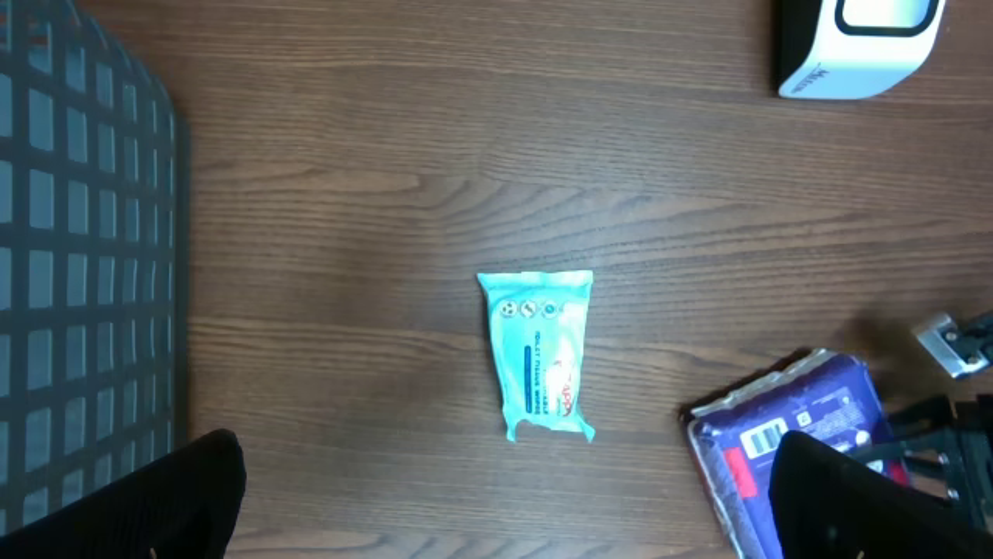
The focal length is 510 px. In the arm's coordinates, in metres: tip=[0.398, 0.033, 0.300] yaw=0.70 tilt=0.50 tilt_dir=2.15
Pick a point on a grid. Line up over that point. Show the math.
Grid: pixel (90, 272)
Where the gripper would land: (472, 338)
Offset right in the image ≈ -0.202 m
Offset up in the image ≈ 0.042 m
Image right, in the arm's axes = (cos(yaw), sin(yaw)) = (cos(0.70), sin(0.70)) = (0.765, 0.644)
Image up, in the arm's axes = (-sin(yaw), cos(yaw)) = (-0.644, 0.765)
Move = offset right × image right + offset up × image up = -0.202 × (0.765, 0.644) + 0.042 × (-0.644, 0.765) = (-0.182, -0.098) m
Goal = tip + move = (0.398, 0.033) + (-0.182, -0.098) = (0.216, -0.065) m
Length of the move = √((-0.182)² + (-0.098)²) = 0.207 m
Lined up before moving (within 0.02 m)? 0.207 ≥ 0.02, so no
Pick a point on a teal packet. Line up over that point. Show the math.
Teal packet: pixel (536, 302)
Where the gripper would land: (472, 338)
Offset right in the image ≈ 0.047 m
Offset up in the image ≈ 0.029 m
Image right, in the arm's axes = (cos(yaw), sin(yaw)) = (cos(0.70), sin(0.70)) = (0.765, 0.644)
Image up, in the arm's axes = (-sin(yaw), cos(yaw)) = (-0.644, 0.765)
Move = offset right × image right + offset up × image up = 0.047 × (0.765, 0.644) + 0.029 × (-0.644, 0.765) = (0.017, 0.052) m
Goal = tip + move = (0.398, 0.033) + (0.017, 0.052) = (0.415, 0.085) m
Length of the move = √(0.017² + 0.052²) = 0.055 m
Lined up before moving (within 0.02 m)? 0.055 ≥ 0.02, so no
